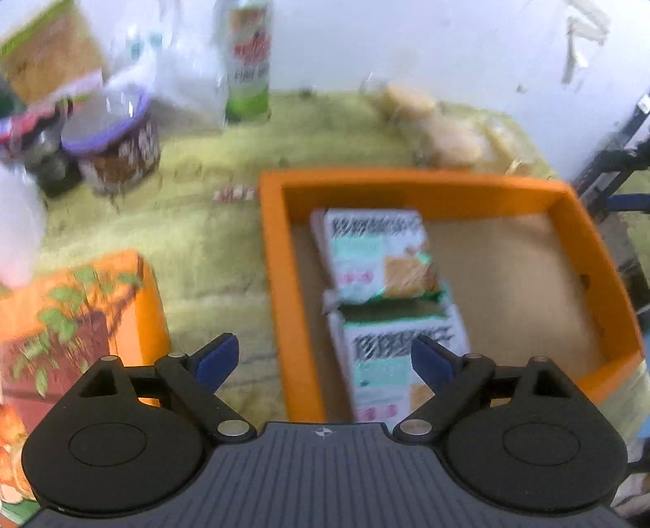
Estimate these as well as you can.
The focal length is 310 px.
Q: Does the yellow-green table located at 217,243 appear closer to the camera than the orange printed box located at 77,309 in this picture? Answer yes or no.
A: no
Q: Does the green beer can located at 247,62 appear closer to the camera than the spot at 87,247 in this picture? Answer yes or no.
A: no
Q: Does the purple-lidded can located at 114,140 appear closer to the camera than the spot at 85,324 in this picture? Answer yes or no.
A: no
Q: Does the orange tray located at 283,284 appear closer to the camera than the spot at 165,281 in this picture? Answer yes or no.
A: yes
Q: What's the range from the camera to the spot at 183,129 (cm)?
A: ~31.7 cm
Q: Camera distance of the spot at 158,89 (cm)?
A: ~24.4 cm
